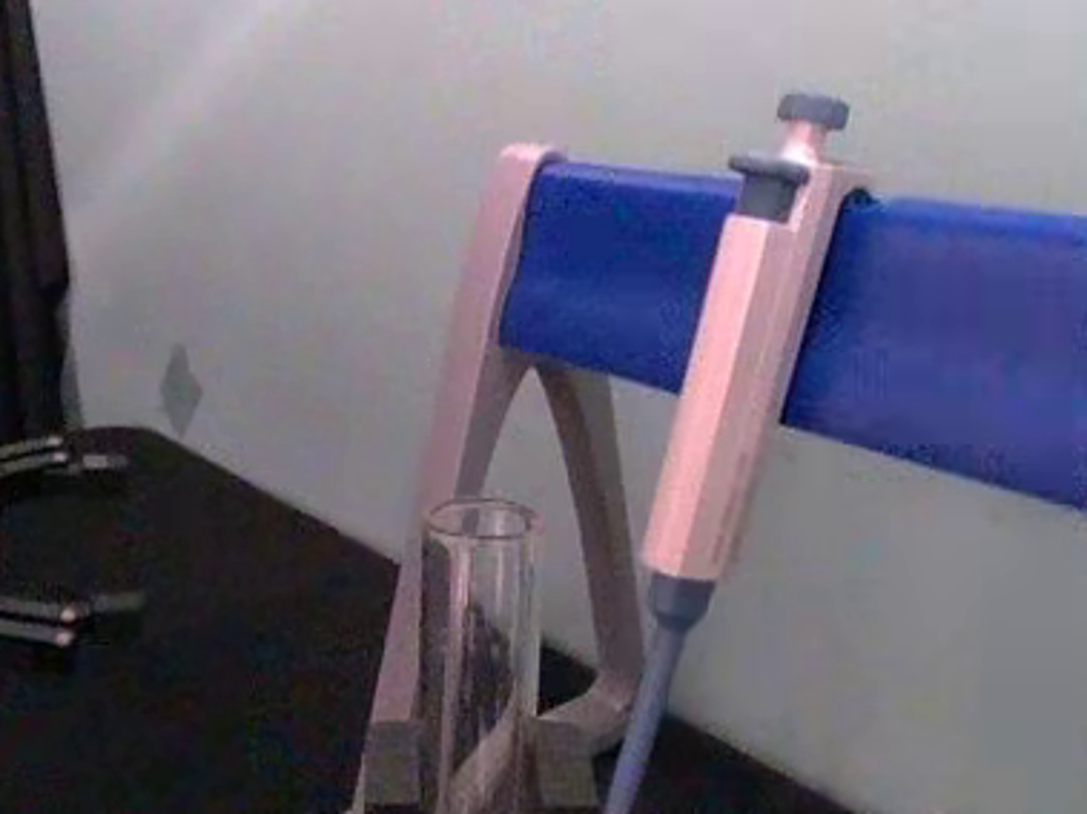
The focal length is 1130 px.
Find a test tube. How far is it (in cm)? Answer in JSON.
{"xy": [477, 620], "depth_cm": 14.0}
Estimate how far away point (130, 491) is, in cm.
82.2
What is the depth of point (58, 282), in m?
1.01
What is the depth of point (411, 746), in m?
0.15
